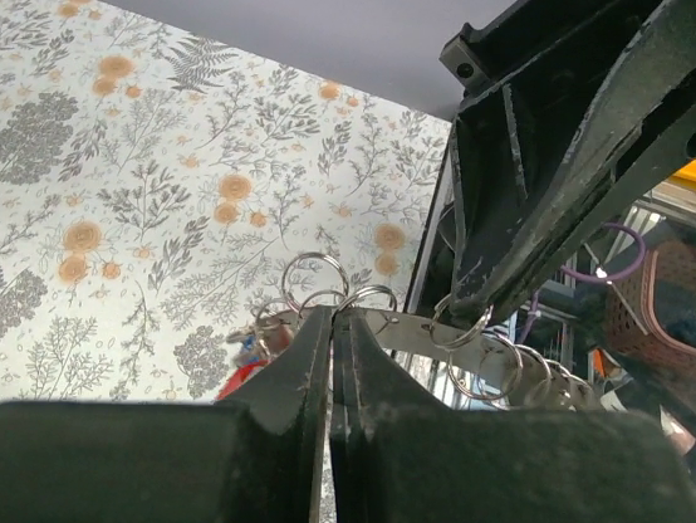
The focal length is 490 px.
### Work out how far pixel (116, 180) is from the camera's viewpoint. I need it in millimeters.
Approximately 582 mm

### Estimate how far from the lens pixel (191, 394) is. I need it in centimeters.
Approximately 48 cm

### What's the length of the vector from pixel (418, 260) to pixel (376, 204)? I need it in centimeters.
Approximately 9 cm

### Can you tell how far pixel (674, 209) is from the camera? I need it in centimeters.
Approximately 74 cm

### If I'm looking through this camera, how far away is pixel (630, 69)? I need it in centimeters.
Approximately 12 cm

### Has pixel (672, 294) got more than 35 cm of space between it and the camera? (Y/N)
Y

